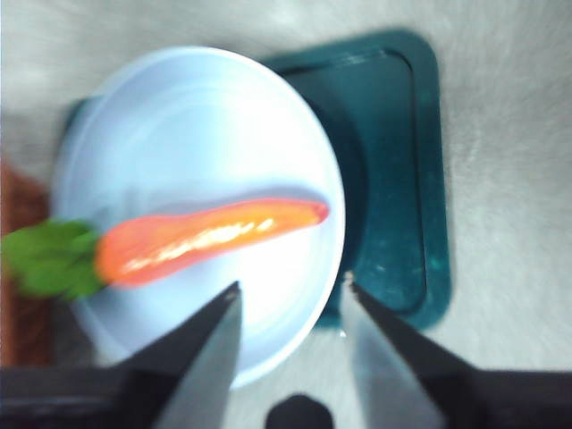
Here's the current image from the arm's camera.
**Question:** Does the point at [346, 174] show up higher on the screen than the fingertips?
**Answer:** Yes.

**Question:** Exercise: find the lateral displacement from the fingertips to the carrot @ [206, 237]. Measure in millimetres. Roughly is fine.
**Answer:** Left 49 millimetres.

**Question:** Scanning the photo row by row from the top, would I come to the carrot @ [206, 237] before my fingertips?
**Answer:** Yes.

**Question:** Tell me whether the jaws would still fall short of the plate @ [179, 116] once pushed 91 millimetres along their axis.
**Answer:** Yes.

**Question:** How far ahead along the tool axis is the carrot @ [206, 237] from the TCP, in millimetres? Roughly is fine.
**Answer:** 99 millimetres.

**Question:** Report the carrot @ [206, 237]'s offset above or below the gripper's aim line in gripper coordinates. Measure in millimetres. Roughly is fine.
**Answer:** Down 21 millimetres.

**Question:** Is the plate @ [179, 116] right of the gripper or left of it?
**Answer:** Left.

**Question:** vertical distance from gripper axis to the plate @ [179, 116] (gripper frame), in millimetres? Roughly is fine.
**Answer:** Up 37 millimetres.

